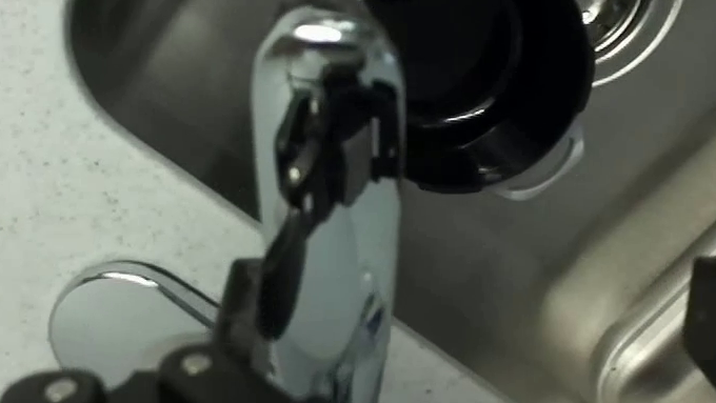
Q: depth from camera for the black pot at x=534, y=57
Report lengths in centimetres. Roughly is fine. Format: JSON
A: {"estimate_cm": 39}
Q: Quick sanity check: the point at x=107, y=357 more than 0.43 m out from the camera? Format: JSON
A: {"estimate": false}
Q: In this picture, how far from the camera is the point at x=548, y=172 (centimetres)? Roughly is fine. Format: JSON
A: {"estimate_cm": 38}
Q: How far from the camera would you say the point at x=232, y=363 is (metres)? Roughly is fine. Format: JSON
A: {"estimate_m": 0.12}
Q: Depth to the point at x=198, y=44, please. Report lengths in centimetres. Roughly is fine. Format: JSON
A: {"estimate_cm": 40}
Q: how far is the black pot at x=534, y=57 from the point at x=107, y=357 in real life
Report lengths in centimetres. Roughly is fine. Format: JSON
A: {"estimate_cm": 24}
